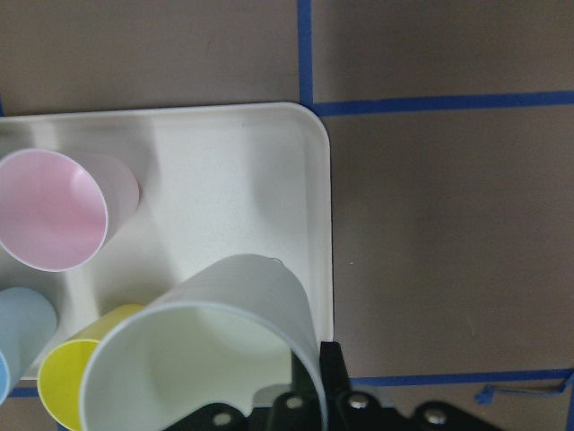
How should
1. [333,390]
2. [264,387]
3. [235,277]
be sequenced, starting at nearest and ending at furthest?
[333,390] → [235,277] → [264,387]

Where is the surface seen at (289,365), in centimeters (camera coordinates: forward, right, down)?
(21.1, 0.0, 7.5)

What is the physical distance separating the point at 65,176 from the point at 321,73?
20.6 centimetres

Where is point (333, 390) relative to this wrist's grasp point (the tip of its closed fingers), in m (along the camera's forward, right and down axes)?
(-0.037, 0.001, -0.006)

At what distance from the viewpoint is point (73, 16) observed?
0.998 ft

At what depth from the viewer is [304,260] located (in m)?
0.347

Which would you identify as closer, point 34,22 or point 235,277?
point 235,277

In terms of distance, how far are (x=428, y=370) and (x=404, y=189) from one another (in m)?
0.166

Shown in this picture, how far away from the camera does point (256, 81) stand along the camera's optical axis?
0.315 metres

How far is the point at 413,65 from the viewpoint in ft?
1.022

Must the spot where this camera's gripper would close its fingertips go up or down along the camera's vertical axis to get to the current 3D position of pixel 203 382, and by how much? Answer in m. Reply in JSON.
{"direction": "down", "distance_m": 0.022}

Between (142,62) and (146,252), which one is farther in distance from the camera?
(146,252)

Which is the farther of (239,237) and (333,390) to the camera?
(239,237)

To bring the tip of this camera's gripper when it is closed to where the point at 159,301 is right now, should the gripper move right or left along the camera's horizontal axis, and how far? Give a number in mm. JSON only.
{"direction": "left", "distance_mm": 59}

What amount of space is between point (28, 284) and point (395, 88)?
341 mm

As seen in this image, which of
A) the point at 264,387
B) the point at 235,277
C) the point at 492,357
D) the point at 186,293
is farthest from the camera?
the point at 492,357

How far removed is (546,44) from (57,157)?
1.173ft

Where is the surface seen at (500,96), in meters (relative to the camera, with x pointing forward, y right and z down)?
(0.316, 0.161, -0.092)

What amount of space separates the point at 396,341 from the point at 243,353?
0.649 feet

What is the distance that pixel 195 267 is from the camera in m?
0.349

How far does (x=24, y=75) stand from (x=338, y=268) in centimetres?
28.8

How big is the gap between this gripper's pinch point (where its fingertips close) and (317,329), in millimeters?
202

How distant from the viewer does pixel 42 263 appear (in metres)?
0.268

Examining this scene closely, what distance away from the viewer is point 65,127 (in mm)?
322

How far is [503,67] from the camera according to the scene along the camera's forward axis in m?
0.311

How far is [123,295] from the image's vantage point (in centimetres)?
35.5

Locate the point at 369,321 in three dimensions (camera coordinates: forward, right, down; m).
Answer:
(0.362, 0.070, 0.090)
